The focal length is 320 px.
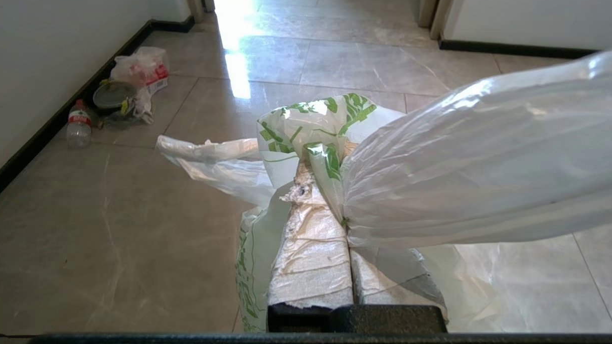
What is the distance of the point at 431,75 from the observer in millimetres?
1317

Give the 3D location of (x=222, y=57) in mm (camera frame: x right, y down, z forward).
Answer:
(-360, -493, 1406)

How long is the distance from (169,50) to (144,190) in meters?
0.803

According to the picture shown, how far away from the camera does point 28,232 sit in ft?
2.770

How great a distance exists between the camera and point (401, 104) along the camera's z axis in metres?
1.189

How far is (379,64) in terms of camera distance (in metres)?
1.369

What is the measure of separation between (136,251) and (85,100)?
28.01 inches

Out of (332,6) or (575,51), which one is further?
(332,6)

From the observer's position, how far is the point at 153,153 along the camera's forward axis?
3.365 feet

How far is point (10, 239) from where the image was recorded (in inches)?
32.63

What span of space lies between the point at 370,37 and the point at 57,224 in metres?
1.400

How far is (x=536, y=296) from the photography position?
2.397 feet

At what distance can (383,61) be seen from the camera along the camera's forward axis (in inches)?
54.62

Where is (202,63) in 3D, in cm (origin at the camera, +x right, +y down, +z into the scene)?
(-43.9, -45.7, 137.5)

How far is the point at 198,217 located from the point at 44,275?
0.367 meters

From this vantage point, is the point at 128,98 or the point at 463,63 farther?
the point at 463,63

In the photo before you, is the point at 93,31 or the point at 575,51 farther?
the point at 575,51
